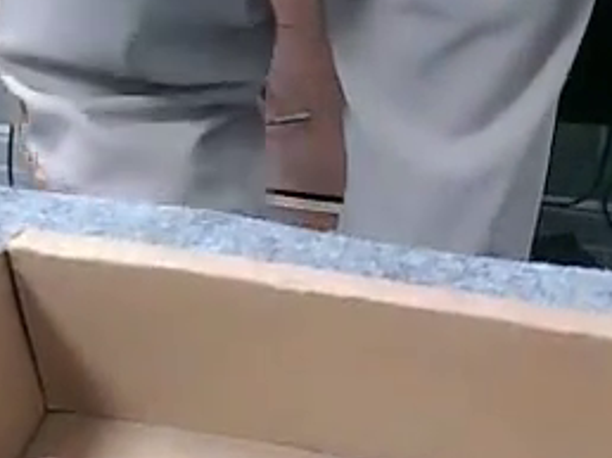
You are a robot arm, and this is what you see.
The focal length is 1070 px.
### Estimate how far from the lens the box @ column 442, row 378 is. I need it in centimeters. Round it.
18 cm.

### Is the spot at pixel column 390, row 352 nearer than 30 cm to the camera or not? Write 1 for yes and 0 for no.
1

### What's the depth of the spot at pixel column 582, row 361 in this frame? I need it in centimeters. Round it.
17 cm from the camera.

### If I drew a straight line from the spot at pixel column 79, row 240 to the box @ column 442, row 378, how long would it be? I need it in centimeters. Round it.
My estimate is 7 cm.

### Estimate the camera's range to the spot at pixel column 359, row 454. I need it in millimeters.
It's 195 mm away.

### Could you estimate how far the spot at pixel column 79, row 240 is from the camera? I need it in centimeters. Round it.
I'd estimate 19 cm.

